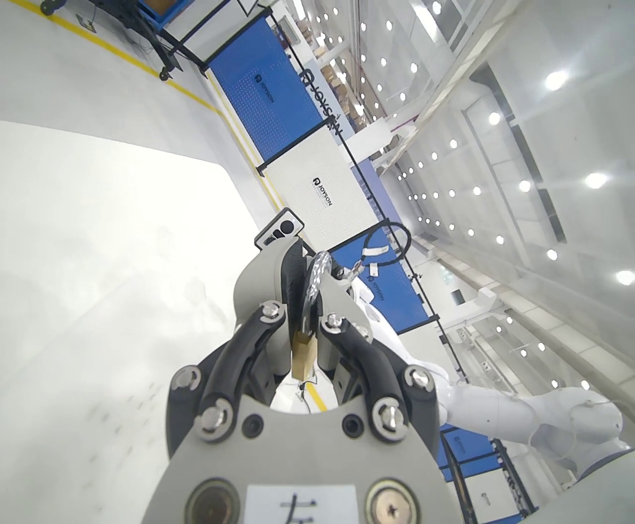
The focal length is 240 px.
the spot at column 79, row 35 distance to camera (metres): 1.25
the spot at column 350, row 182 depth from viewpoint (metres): 2.94
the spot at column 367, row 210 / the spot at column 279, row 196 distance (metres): 1.20
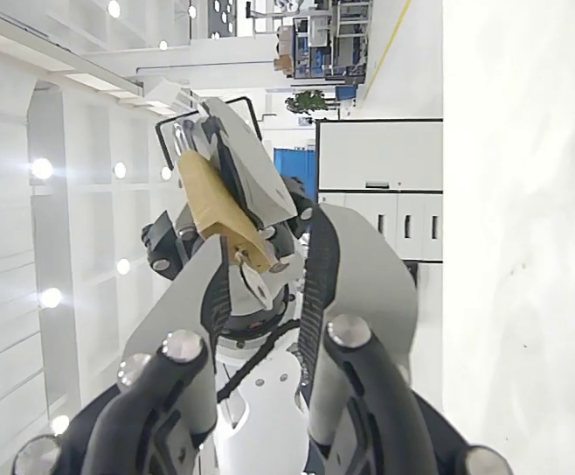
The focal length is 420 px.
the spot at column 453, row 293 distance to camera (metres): 0.57
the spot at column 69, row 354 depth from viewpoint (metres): 4.50
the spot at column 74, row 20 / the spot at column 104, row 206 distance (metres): 2.20
